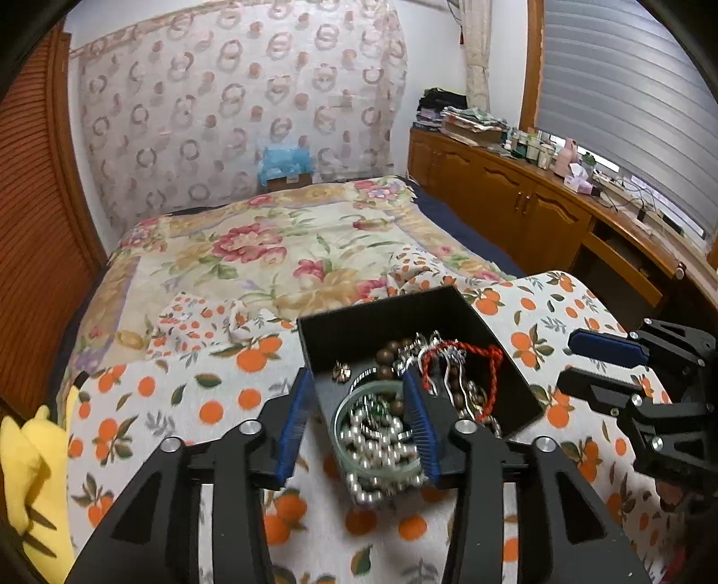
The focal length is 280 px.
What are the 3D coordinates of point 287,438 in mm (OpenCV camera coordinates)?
(-22, 40, 75)

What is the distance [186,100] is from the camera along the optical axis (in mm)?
1109

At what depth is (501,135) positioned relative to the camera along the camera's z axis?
4.468ft

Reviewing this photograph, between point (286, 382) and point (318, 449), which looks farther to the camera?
point (286, 382)

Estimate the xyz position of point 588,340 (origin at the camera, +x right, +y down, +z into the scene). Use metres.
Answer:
(0.143, 0.021, 0.126)

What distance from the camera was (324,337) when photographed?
197 mm

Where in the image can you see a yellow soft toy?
[32, 472]

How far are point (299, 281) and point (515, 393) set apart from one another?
647 millimetres

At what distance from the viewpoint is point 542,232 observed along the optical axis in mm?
1121

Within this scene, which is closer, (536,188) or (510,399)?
(510,399)

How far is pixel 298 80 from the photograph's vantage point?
133.8 cm

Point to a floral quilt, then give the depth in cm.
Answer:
(278, 243), 89.6 cm

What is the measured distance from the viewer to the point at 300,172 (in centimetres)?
166.6

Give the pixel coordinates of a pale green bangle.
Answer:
(350, 404)

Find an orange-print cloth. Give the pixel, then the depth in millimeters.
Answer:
(180, 404), 185 millimeters

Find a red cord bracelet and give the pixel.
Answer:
[493,357]

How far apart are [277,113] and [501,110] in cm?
157.1

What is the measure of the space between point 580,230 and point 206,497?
4.689 feet

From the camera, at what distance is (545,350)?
0.240 m

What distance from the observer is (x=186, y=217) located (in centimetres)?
102.3

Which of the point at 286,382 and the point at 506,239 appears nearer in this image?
the point at 286,382

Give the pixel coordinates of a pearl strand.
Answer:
(382, 445)

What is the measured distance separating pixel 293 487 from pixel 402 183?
1379mm
